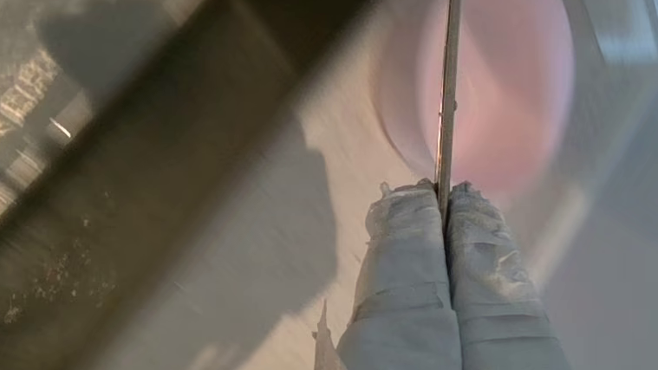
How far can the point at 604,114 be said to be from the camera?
404 millimetres

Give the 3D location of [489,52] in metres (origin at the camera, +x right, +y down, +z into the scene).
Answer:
(0.094, -0.077, 0.326)

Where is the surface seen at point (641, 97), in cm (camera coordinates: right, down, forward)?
(23.4, -6.6, 40.3)

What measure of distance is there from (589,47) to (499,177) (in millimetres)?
156

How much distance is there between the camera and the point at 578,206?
0.391 metres

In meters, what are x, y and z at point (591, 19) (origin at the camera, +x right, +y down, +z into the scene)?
(0.191, -0.120, 0.398)

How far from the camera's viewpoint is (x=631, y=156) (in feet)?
1.294

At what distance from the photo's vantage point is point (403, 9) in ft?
1.077

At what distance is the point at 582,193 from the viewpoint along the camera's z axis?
0.393 meters

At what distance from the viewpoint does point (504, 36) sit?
32.5 cm

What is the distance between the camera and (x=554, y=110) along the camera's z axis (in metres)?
0.341

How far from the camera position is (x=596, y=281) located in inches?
15.69

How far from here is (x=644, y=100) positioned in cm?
40.2
